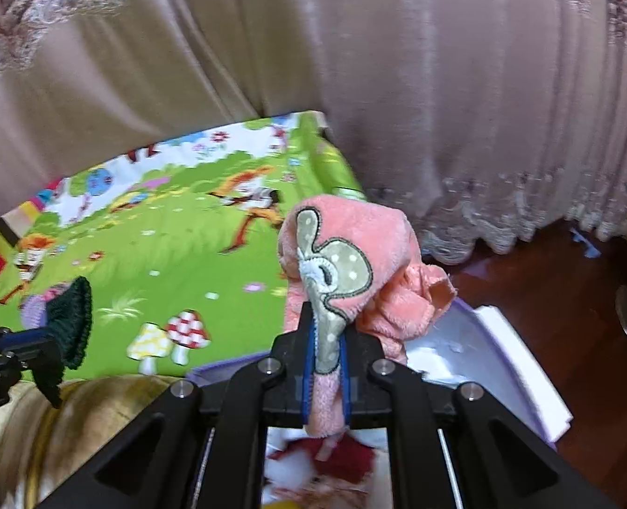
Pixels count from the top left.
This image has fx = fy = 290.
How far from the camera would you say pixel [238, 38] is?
About 0.500 metres.
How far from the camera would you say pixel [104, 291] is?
About 0.369 metres.
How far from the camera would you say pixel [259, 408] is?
About 0.065 metres.
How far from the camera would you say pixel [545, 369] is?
About 0.717 metres.
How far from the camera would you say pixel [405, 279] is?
About 0.138 metres.
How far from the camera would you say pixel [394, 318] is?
About 0.126 metres.
